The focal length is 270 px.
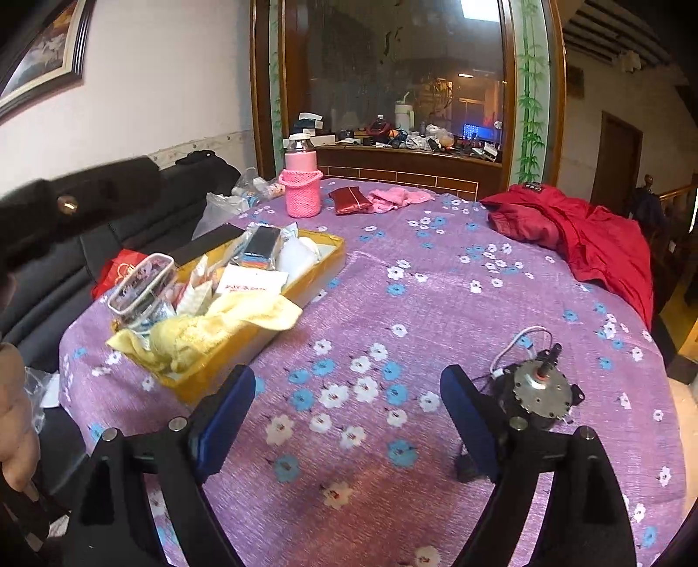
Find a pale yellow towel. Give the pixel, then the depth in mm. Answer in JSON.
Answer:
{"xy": [227, 323], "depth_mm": 203}

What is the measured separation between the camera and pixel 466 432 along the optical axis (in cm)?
7.8

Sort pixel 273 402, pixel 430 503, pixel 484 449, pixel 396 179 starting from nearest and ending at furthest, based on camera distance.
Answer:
pixel 484 449 → pixel 430 503 → pixel 273 402 → pixel 396 179

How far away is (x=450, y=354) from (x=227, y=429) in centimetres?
22.9

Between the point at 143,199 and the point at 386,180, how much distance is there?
1318mm

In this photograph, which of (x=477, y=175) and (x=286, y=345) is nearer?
(x=286, y=345)

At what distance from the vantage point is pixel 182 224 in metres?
1.132

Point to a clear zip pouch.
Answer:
[142, 284]

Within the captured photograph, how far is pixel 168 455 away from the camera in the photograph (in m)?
0.052

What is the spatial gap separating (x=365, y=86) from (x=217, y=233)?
51.66 inches

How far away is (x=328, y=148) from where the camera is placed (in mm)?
1309

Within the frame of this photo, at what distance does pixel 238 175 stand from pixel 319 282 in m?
1.442

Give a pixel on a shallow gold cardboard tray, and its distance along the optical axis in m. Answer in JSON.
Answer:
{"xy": [323, 262], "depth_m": 0.325}

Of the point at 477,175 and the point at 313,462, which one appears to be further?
the point at 477,175

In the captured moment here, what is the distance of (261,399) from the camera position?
8.34 inches

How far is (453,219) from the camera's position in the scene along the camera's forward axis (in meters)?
0.533

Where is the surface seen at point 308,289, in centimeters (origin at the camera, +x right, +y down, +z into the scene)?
(-4.6, -0.5, 30.6)

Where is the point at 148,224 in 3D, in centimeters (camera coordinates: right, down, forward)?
(-94.6, -32.6, 97.8)

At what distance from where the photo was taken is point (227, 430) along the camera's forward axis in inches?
3.00

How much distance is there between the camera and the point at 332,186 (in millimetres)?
769
